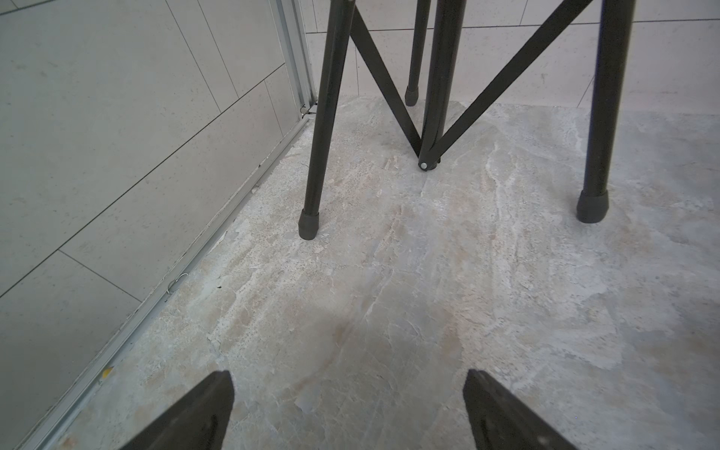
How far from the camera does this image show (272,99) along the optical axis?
15.38 inches

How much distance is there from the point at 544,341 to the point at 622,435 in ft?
0.155

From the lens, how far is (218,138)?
0.319 m

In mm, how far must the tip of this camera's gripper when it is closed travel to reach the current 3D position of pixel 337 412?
70

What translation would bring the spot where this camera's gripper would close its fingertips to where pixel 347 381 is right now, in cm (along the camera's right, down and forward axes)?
(-0.1, 3.4, 6.1)

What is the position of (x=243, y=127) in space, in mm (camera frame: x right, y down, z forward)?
(-147, -142, 350)

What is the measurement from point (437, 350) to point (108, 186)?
0.989ft

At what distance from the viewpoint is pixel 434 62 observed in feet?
0.624

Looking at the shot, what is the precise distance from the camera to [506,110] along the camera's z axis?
1.031ft

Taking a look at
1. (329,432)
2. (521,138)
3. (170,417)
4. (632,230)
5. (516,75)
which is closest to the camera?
(170,417)

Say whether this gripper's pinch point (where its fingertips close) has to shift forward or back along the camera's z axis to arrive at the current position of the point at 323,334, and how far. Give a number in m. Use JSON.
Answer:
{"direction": "forward", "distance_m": 0.081}

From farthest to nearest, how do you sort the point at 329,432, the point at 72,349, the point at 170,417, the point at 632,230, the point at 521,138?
the point at 521,138, the point at 72,349, the point at 632,230, the point at 329,432, the point at 170,417

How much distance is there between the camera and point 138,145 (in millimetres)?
241

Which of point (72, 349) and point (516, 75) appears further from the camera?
point (72, 349)

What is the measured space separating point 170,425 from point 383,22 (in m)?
0.429

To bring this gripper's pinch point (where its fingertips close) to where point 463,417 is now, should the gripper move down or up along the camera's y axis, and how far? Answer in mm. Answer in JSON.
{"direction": "down", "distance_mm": 43}

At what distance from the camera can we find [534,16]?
0.944ft

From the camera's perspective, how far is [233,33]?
311 millimetres

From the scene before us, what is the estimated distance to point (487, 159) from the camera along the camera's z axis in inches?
10.39

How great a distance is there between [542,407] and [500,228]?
0.120m

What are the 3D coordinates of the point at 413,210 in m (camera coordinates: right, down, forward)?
(0.059, -0.023, 0.234)

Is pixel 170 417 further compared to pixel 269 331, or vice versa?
pixel 269 331

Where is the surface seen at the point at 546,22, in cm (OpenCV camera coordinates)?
(11.4, -11.6, 14.5)

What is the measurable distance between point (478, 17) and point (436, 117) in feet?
0.646

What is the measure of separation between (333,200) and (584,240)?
0.694 feet

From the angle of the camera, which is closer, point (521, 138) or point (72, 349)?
point (72, 349)

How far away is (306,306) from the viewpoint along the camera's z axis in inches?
7.48
